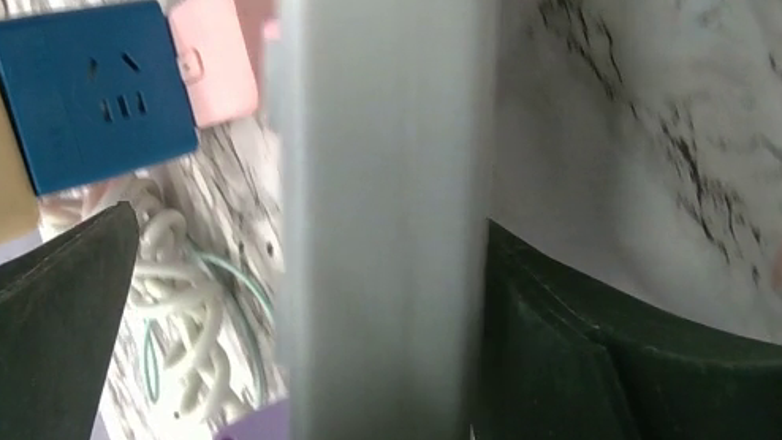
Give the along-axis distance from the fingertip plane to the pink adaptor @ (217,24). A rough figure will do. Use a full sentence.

The forward distance from the fingertips along the approach axis to the pink adaptor @ (217,24) is 8 cm.

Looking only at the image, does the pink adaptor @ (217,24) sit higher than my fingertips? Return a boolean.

True.

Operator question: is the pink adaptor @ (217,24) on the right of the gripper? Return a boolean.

false

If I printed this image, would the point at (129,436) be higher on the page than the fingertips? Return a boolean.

False.

